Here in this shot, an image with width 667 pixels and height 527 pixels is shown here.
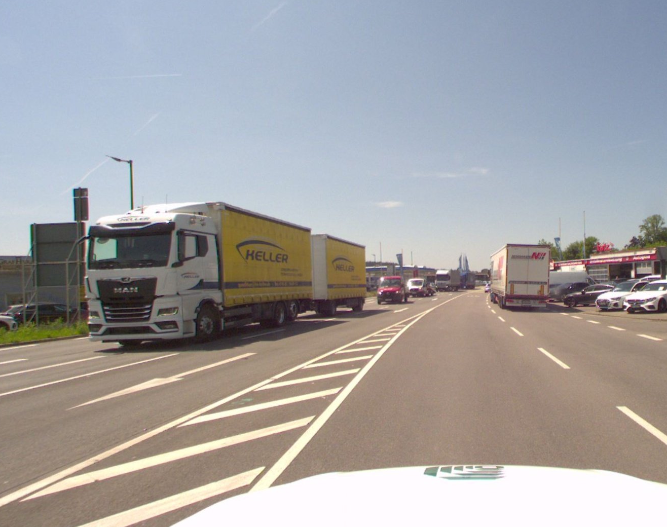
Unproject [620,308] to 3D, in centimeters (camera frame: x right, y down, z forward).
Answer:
(1538, 239, 2377)

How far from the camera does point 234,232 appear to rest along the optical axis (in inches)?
649

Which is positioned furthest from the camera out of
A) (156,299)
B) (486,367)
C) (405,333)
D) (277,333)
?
(277,333)

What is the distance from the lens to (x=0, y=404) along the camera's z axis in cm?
843

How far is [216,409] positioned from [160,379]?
126 inches

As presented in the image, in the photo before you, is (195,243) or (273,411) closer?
(273,411)

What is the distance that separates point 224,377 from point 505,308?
23536 millimetres

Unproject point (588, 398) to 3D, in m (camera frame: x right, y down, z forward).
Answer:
(3.38, 1.79, 5.94)

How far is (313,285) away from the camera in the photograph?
895 inches

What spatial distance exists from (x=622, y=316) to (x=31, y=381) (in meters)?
21.1

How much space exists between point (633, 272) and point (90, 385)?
6481 cm

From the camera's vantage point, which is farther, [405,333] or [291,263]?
[291,263]

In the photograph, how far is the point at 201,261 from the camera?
48.0ft

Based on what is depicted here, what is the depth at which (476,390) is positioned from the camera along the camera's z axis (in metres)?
6.96

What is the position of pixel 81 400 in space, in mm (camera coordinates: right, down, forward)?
(-3505, 1982, 8243)

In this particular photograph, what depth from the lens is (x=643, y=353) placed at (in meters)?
9.50

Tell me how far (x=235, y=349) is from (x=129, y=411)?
639cm

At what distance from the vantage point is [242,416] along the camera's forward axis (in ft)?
20.8

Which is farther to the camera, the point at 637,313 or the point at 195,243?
the point at 637,313

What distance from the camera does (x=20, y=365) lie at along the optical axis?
13.8 m

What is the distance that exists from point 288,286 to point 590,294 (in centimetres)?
1879

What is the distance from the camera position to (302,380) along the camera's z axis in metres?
8.43

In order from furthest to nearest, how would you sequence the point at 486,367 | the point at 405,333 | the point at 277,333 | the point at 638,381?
the point at 277,333 > the point at 405,333 > the point at 486,367 > the point at 638,381
